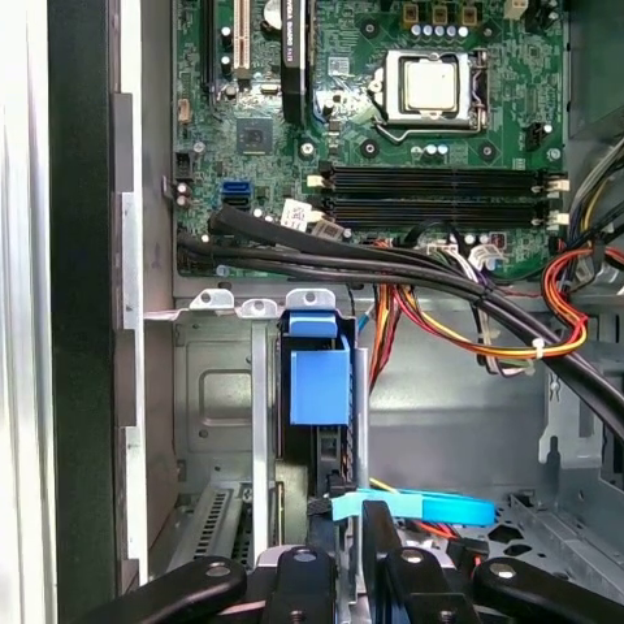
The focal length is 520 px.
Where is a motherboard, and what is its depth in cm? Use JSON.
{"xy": [350, 120], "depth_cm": 32.0}
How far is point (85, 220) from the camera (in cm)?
15.9
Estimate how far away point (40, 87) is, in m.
0.326
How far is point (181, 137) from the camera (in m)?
0.313
